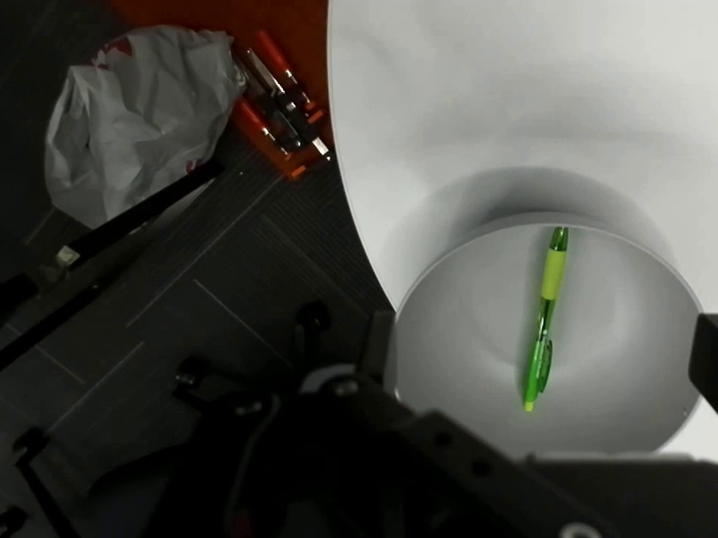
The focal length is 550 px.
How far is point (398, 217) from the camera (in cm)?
33.7
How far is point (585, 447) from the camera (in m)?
0.34
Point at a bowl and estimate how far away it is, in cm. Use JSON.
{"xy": [614, 322], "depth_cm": 34.3}
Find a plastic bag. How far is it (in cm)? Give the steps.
Position in the image: (142, 120)
Opposite edges: (44, 170), (233, 59)
Span in pixels = √((233 − 44)² + (170 − 59)²) = 219 px
True span ≈ 33.9 cm
Distance from the camera = focal length × true span / span in pixels = 550 × 33.9 / 219 = 85.1 cm
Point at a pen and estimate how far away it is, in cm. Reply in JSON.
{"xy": [552, 277], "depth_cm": 32.8}
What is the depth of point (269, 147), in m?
1.05
